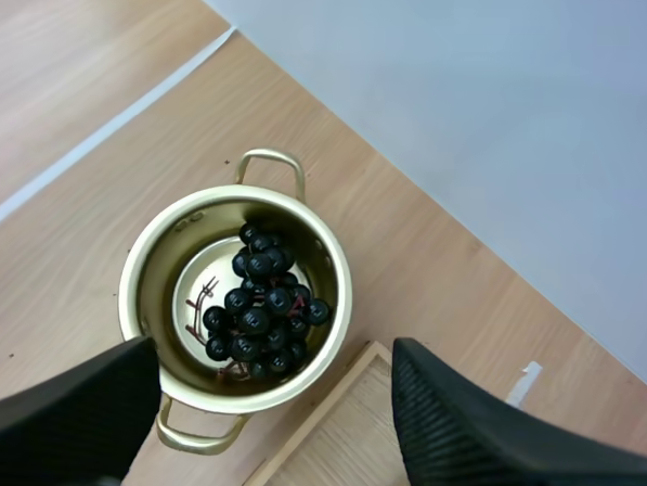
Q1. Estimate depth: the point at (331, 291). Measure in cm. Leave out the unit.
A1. 33.0

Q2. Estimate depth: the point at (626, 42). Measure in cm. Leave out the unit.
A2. 19.7

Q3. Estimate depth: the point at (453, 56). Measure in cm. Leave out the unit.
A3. 27.6

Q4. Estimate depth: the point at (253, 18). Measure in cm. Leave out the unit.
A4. 41.3

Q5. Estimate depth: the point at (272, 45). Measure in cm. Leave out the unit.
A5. 42.3

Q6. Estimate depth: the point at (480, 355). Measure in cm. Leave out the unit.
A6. 38.2

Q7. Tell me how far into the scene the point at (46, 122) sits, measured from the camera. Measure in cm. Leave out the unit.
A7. 39.7

